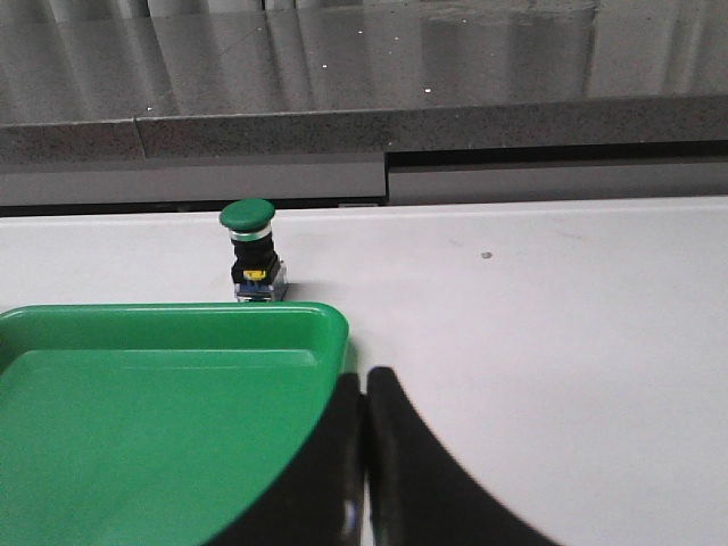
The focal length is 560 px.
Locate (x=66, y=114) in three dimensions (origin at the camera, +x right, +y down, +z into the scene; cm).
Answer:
(-28.1, -13.9, 54.1)

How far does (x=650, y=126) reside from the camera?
0.47 meters

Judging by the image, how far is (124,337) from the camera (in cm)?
38.6

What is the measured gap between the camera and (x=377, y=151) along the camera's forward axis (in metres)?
0.50

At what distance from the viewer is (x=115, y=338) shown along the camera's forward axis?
0.39 meters

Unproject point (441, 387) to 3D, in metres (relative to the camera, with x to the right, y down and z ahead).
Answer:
(0.049, 0.077, 0.339)

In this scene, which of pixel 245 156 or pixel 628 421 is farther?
pixel 245 156

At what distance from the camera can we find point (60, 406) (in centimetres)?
34.7

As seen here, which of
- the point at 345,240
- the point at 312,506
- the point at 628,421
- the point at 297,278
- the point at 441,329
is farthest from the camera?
the point at 345,240

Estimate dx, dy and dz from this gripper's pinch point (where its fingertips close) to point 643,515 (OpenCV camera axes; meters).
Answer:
(0.128, 0.087, 0.145)

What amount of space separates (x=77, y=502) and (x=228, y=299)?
0.581 feet

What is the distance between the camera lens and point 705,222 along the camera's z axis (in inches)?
18.74

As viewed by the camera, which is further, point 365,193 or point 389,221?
point 365,193

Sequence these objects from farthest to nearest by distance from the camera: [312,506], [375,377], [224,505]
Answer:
[224,505] > [375,377] > [312,506]

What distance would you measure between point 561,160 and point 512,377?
0.853 ft

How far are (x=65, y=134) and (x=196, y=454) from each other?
357mm

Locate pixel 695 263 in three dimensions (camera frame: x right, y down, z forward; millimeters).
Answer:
(254, 3, 429)

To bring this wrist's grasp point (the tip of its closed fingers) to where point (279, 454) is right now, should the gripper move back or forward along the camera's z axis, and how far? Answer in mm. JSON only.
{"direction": "forward", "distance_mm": 188}

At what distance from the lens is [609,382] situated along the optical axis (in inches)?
13.12

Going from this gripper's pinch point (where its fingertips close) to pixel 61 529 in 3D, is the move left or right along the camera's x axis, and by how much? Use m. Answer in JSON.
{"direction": "left", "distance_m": 0.148}

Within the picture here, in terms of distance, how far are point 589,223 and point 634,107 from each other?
0.10 metres

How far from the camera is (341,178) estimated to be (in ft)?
1.78

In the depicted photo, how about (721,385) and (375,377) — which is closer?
(375,377)

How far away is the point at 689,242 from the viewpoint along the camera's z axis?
45.3 centimetres

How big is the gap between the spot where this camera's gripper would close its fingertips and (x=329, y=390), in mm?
195

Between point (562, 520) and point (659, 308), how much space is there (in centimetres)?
18.8

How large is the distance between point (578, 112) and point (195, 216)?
0.36 m
